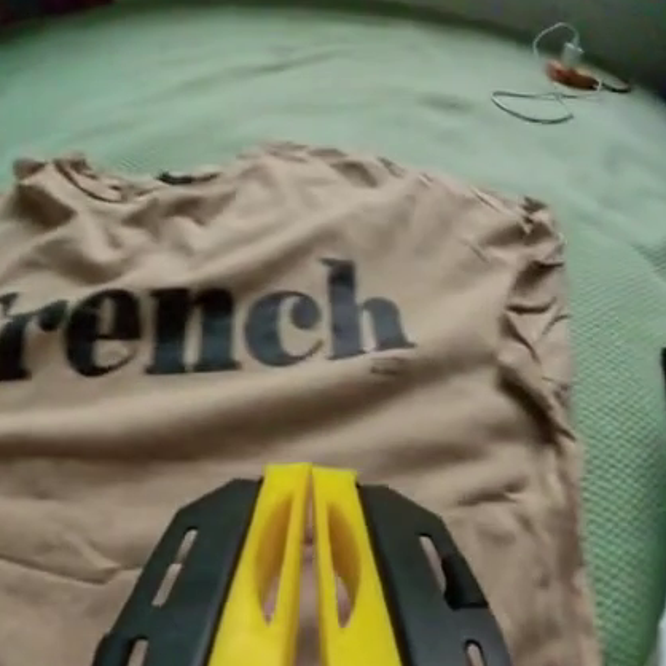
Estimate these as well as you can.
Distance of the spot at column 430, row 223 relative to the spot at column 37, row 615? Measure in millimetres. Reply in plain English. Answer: ~375 millimetres
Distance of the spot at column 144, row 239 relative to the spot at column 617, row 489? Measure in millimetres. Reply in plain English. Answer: ~352 millimetres
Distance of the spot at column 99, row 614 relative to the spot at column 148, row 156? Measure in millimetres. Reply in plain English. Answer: ~387 millimetres
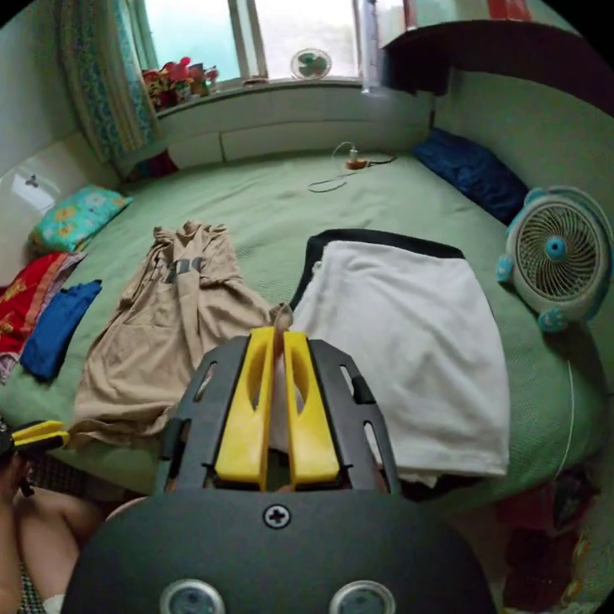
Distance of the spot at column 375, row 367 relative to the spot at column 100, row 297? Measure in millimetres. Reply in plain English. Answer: ~664 millimetres
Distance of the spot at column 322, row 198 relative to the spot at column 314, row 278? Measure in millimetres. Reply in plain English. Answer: ~530 millimetres
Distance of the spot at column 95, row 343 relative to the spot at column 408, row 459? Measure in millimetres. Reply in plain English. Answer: ~586 millimetres
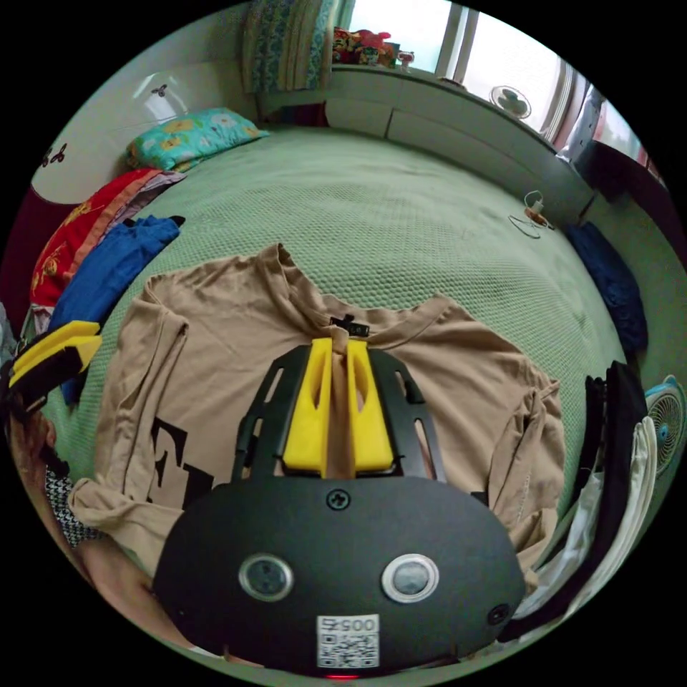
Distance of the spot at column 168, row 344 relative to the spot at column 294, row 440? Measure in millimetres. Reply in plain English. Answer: ~143 millimetres
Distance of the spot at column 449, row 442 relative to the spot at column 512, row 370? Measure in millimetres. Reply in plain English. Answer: ~100 millimetres
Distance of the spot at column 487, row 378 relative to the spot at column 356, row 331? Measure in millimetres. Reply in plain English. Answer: ~124 millimetres
